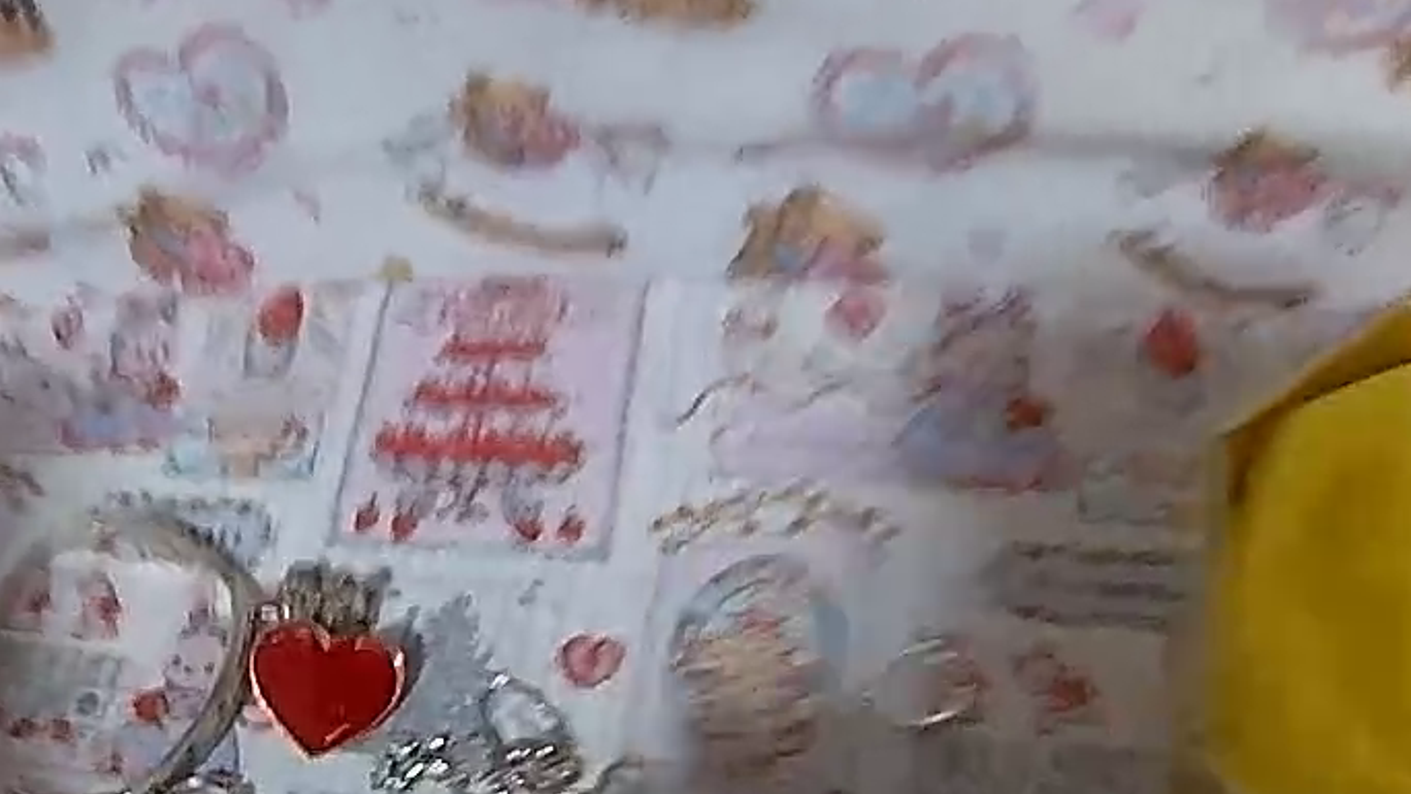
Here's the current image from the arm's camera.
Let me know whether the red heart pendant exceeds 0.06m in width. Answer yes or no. No
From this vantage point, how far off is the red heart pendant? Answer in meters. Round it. The camera depth at the red heart pendant is 0.21m.
